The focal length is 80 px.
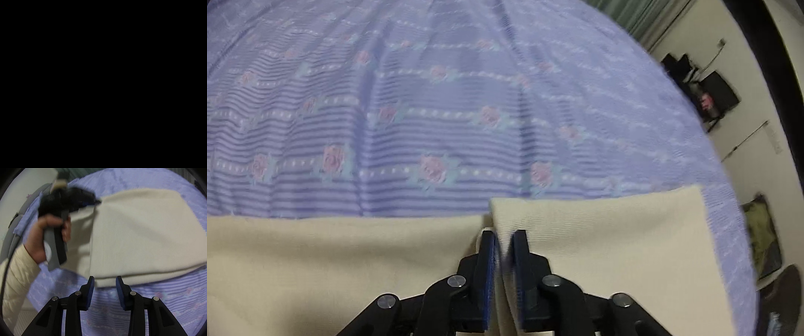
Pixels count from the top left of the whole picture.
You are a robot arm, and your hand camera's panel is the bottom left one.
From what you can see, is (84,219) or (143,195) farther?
(84,219)

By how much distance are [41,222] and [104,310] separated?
21.3 cm

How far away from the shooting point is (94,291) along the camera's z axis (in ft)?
0.56

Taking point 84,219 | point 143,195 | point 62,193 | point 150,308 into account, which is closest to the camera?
point 150,308

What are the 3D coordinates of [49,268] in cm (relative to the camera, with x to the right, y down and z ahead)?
(-9.6, 2.1, 11.6)

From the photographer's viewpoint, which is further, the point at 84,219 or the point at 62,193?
the point at 84,219

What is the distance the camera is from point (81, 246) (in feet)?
0.64

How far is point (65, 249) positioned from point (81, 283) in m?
0.10

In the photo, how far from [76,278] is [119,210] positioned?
0.20 m

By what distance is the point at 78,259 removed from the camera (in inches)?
7.15

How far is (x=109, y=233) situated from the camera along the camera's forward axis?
157mm

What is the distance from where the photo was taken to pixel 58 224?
0.11m

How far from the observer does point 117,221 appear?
0.516 ft

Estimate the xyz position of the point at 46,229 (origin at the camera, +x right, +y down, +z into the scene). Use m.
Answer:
(-0.100, -0.046, 0.106)

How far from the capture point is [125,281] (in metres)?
0.12

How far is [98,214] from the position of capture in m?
0.18

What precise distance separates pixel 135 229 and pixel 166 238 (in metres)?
0.06
